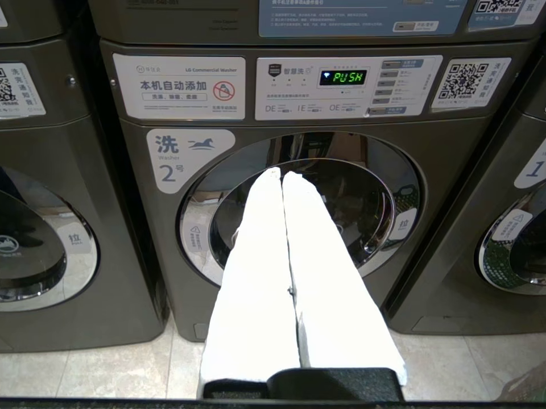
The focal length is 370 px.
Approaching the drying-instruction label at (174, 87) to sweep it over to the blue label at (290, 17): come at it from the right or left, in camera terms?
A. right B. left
B. left
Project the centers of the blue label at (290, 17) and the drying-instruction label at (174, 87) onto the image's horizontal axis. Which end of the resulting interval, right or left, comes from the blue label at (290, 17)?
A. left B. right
B. right
